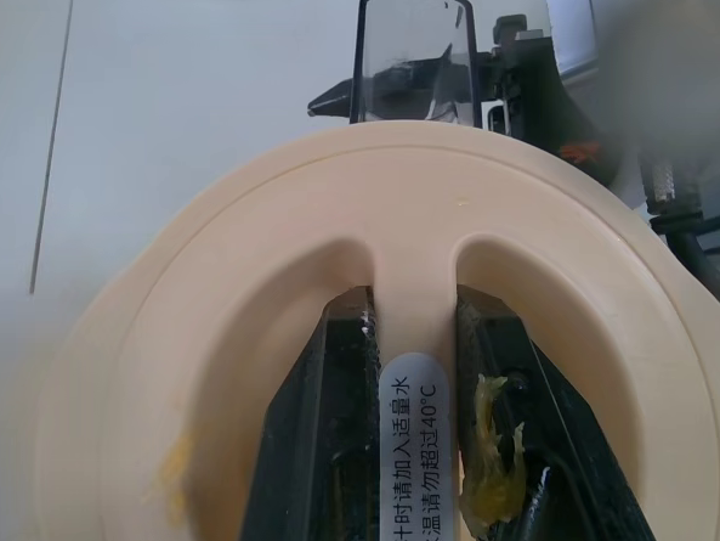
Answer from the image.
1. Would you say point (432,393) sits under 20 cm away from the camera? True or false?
True
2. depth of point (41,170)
27.7 cm
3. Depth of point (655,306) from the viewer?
9.5 cm
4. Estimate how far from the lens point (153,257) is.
9.4 cm
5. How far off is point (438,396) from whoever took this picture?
8.4 cm
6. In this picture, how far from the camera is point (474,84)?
13.2 cm
